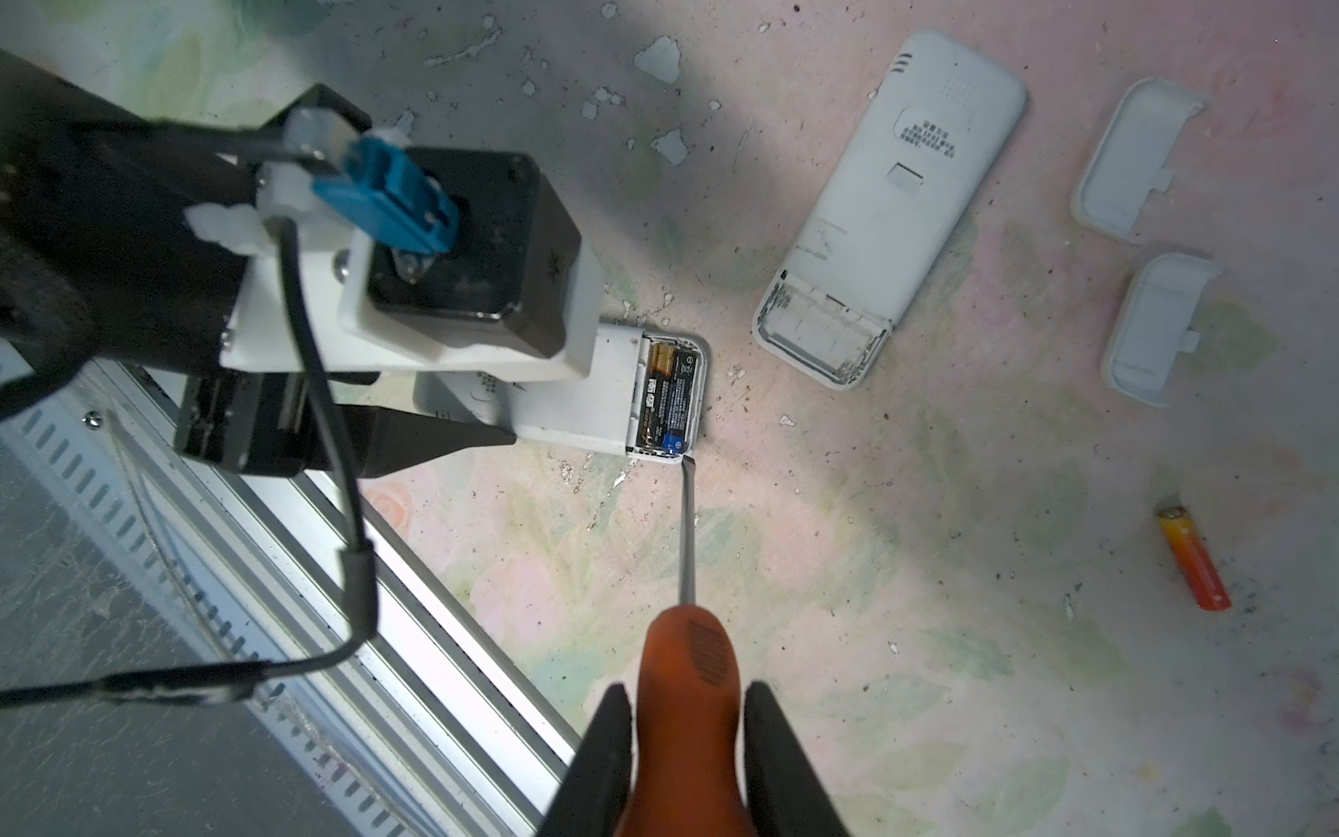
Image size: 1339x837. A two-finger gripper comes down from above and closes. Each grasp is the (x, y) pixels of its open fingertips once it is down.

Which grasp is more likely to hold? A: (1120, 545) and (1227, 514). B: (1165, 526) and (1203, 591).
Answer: A

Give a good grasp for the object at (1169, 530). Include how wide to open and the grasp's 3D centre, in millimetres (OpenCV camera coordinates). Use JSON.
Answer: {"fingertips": [[1147, 573], [1223, 544]], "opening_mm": 32, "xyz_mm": [220, 49, 206]}

